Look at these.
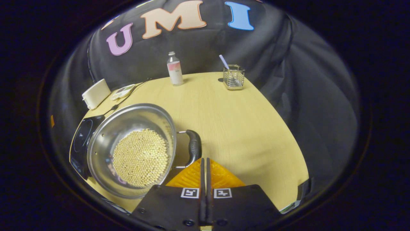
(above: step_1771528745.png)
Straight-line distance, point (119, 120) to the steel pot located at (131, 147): 10 cm.
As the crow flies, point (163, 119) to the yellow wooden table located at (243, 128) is 20 cm.
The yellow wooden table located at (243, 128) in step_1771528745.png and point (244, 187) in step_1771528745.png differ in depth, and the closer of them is point (244, 187) in step_1771528745.png.
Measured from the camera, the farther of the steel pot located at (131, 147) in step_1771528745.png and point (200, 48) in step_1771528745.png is point (200, 48) in step_1771528745.png.
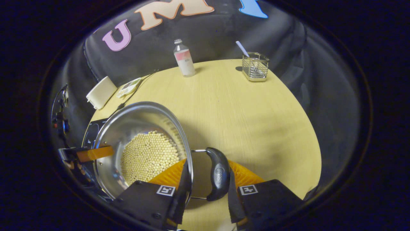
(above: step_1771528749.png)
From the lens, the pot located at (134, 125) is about 22 cm away.
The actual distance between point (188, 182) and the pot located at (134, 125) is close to 21 cm.
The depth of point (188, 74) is 40 cm.
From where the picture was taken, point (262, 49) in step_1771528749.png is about 38 cm away.
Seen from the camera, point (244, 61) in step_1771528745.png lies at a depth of 53 cm.
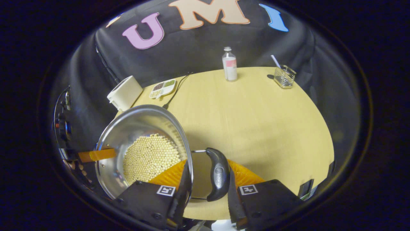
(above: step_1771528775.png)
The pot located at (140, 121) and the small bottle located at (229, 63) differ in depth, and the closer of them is the pot.
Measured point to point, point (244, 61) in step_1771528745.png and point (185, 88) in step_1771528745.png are 42 cm apart.
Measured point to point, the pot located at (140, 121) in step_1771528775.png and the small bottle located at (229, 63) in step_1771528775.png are 42 cm apart.
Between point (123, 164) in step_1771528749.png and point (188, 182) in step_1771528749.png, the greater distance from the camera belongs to point (123, 164) in step_1771528749.png.
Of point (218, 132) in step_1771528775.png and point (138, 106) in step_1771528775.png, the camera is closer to point (138, 106) in step_1771528775.png.
